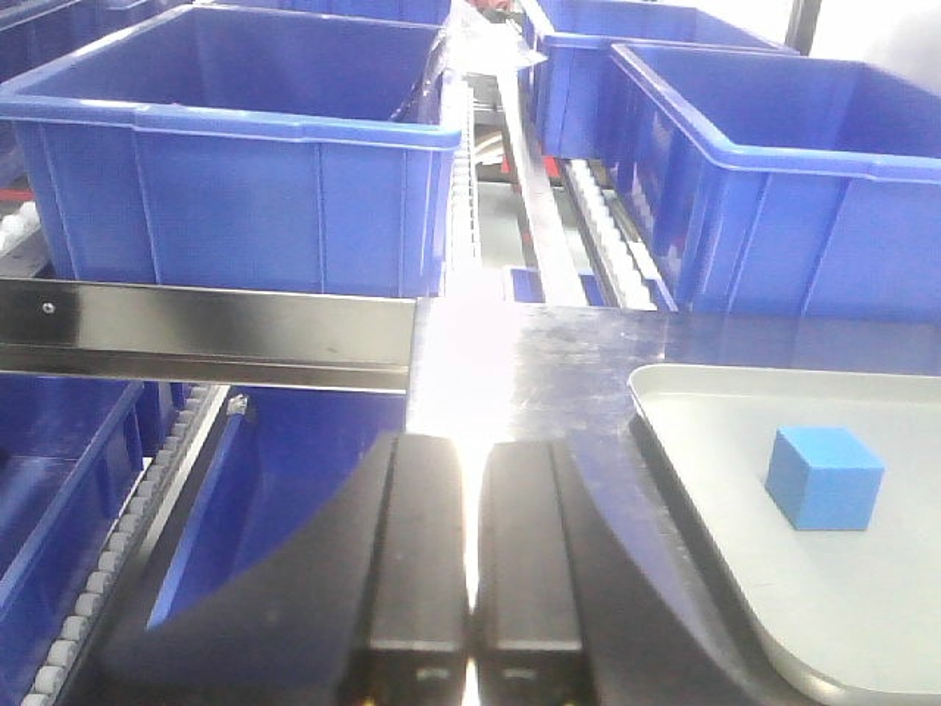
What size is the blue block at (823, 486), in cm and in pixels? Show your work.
True span ~ 4.8 cm
Endpoints: (822, 529), (826, 426)
Span in the image = sqrt((826 - 822)**2 + (529 - 426)**2) = 103 px
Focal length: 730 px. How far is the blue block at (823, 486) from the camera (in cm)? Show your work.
Distance from the camera = focal length * true span / span in the image = 730 * 4.8 / 103 = 34.0 cm
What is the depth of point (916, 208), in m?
0.590
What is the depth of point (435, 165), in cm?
54.9
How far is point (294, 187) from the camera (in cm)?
55.5
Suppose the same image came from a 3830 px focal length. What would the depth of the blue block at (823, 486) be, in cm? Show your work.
Distance from the camera = focal length * true span / span in the image = 3830 * 4.8 / 103 = 178.5 cm
